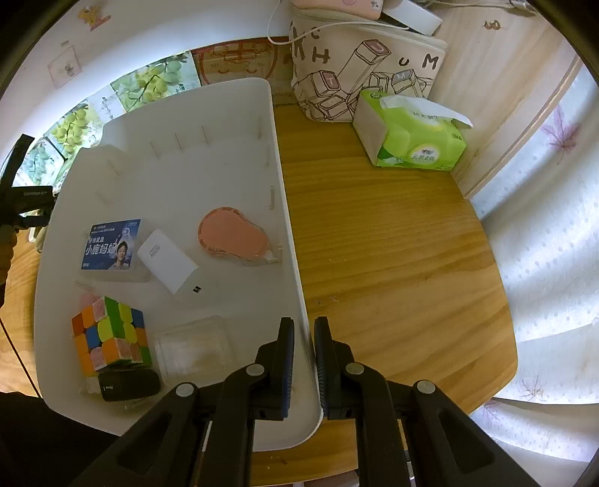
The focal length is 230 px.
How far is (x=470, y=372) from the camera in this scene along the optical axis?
18.7cm

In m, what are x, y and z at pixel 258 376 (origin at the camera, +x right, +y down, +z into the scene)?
(-0.016, 0.039, 0.073)

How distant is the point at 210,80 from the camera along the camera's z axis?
0.28 metres

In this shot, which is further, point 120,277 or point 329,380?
point 120,277

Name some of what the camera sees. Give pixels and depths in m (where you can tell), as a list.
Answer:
- bag (367,71): 0.205 m
- tissue pack (409,133): 0.208 m
- cube (110,335)
- card (110,245): 0.170 m
- bin (288,240)

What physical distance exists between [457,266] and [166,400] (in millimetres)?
285

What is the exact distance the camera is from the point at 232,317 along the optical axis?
0.19 meters

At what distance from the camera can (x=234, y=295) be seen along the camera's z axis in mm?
198

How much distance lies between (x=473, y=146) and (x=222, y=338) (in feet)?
1.20

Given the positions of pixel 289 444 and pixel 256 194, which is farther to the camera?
pixel 256 194

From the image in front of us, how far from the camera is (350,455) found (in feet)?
0.51

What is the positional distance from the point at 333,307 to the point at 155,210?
0.22m

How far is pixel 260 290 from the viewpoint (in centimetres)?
20.1

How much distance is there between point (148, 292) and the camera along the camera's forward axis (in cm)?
19.0

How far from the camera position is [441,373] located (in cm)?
18.7

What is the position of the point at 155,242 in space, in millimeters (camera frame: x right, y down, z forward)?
(-117, -17, 155)

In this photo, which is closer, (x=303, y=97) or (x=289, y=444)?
(x=289, y=444)

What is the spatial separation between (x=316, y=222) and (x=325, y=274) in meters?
0.06
